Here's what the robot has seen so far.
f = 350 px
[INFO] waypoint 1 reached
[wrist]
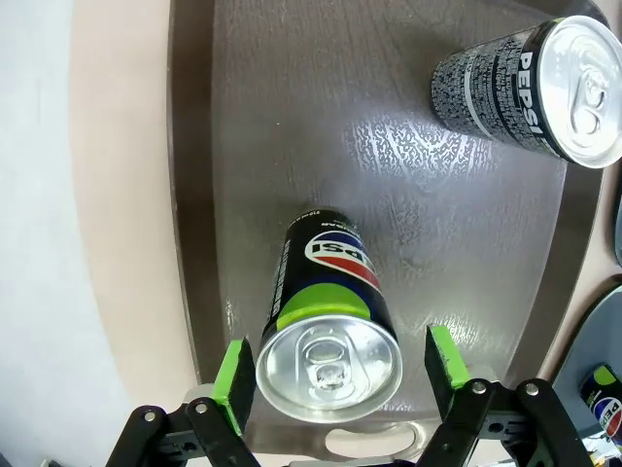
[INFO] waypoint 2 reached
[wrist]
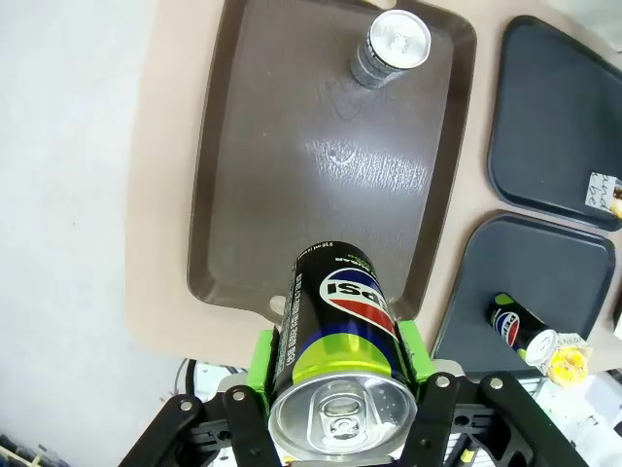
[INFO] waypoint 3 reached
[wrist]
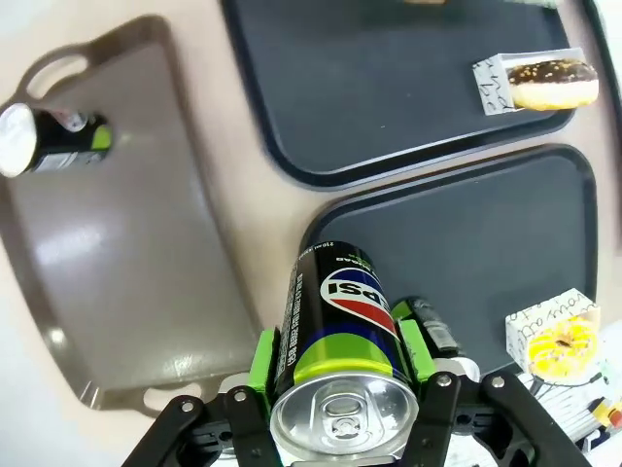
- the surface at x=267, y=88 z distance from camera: 0.290 m
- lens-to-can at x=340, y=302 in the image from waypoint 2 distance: 0.137 m
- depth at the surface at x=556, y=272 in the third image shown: 0.337 m
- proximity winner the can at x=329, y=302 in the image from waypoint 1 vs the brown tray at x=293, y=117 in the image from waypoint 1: the can
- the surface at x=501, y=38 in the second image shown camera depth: 0.353 m
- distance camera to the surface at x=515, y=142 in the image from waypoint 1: 0.122 m
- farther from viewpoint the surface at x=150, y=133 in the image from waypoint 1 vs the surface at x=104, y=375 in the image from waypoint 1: the surface at x=104, y=375 in the image from waypoint 1
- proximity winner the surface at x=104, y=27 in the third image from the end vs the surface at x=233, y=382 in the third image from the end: the surface at x=233, y=382 in the third image from the end
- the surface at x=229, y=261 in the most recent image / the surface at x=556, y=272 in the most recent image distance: 0.362 m
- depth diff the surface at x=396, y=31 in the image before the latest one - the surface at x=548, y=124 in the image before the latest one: -0.139 m
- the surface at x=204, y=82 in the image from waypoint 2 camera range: 0.357 m
